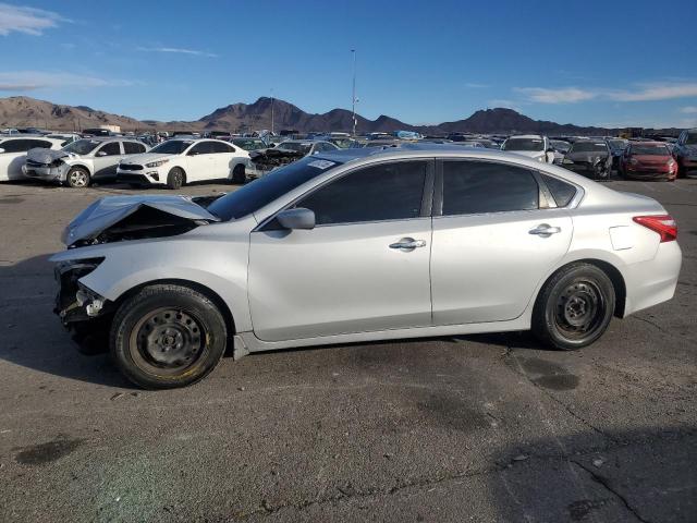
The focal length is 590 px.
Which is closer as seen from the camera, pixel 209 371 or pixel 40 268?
pixel 209 371

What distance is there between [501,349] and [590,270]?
933 mm

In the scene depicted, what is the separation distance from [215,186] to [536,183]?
51.9 ft

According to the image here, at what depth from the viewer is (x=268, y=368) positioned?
4.35 meters

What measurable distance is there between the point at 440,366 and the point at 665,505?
1849 mm

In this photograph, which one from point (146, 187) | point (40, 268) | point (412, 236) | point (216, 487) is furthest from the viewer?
point (146, 187)

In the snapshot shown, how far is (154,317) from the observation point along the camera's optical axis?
3.83 m

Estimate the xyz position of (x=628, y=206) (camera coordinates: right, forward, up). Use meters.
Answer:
(2.29, 4.79, 0.45)

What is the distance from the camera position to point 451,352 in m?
4.69

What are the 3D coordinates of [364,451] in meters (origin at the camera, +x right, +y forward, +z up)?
(0.09, 3.24, -1.05)

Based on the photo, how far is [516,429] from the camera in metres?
3.48

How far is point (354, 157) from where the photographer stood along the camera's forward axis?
4426mm

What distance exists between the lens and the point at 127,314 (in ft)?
12.3

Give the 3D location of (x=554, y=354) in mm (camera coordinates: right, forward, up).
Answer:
(1648, 4680, -743)

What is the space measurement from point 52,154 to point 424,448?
17.5 m

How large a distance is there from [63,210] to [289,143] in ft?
37.0

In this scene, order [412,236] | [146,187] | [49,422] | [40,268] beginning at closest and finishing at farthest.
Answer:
[49,422]
[412,236]
[40,268]
[146,187]

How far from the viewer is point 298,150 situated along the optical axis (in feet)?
68.3

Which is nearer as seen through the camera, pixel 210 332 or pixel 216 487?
pixel 216 487

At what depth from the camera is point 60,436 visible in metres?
3.35

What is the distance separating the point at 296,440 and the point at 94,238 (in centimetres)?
207

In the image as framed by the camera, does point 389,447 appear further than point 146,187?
No

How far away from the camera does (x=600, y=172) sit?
2317 cm
